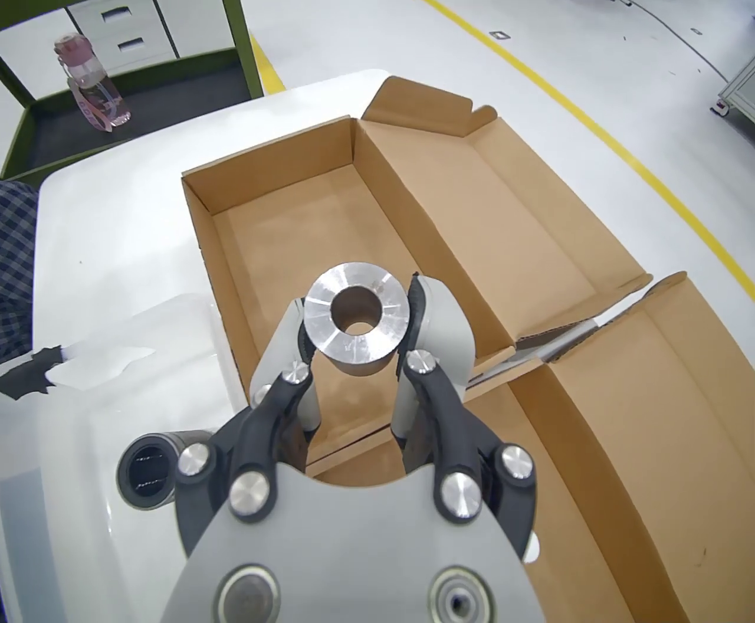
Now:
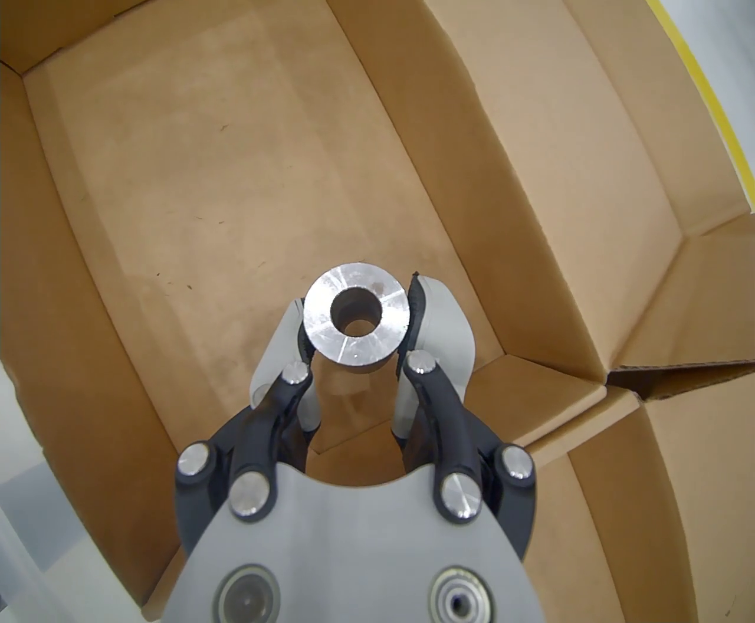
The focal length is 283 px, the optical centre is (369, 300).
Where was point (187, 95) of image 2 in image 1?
[307, 235]
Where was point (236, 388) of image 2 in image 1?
[322, 382]
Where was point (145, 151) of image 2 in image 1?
[284, 260]
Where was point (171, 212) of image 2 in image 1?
[295, 288]
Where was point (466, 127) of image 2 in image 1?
[440, 247]
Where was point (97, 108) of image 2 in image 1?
[260, 238]
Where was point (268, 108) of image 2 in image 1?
[346, 241]
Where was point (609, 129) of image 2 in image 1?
[526, 241]
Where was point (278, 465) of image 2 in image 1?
on the gripper
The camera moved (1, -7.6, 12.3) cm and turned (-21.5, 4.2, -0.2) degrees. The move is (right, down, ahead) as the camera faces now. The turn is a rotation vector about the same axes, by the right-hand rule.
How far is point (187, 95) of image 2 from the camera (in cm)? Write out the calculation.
Same point in image 1: (307, 235)
Lens distortion: too large to triangulate
Depth ≈ 15.7 cm
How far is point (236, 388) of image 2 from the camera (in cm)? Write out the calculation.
Same point in image 1: (322, 382)
Lens distortion: small
Corrected for the turn = (322, 382) rotated by (21.5, -4.2, 0.2) degrees = (302, 274)
Shift in y = 274 - 388 = -114 px
Pixels from centre = 274 - 300 = -26 px
Depth = (focal length · move down - pixels from centre · move ahead) / shift = (283 · (-7.6) - (-26) · 12.3) / (-114) = (-2150.8 - (-319.8)) / (-114) = -1831 / (-114) = 16.1 cm
